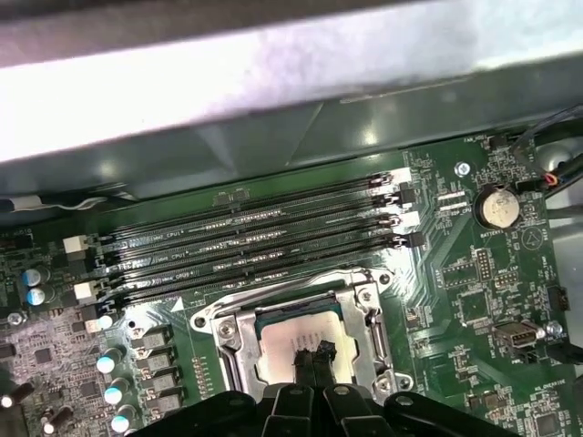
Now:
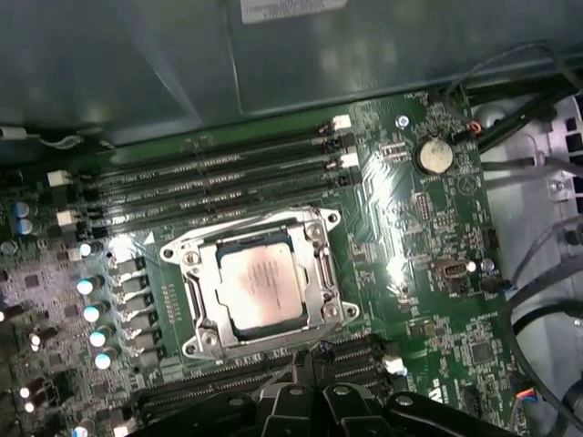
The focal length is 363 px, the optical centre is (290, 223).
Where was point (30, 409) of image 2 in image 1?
out of view
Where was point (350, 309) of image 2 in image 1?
[403, 381]
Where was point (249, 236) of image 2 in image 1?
[292, 303]
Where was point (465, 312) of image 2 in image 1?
[530, 380]
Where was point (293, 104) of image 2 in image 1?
[344, 153]
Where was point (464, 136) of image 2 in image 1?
[533, 186]
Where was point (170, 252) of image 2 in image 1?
[202, 320]
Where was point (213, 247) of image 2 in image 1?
[252, 315]
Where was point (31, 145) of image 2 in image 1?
[45, 210]
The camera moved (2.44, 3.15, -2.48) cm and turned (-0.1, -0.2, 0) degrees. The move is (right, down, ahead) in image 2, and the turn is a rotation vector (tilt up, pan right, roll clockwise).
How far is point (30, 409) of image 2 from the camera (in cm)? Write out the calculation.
In image 1: out of view, so can't triangulate
Depth ≈ 18.6 cm
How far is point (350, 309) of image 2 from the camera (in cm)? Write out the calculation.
In image 1: (403, 381)
Lens distortion: small
With the camera's turn undone = (403, 381) rotated by (0.1, 0.2, 0) degrees = (404, 380)
Disparity in y = 380 − 309 = 71 px
Pixels from centre = 380 − 223 = 157 px
Depth = (focal length × move down − pixels from centre × move ahead) ÷ disparity = (363 × 3.15 − 157 × (-2.48)) ÷ 71 = (1143.45 − (-389.36)) ÷ 71 = 1532.81 ÷ 71 = 21.6 cm
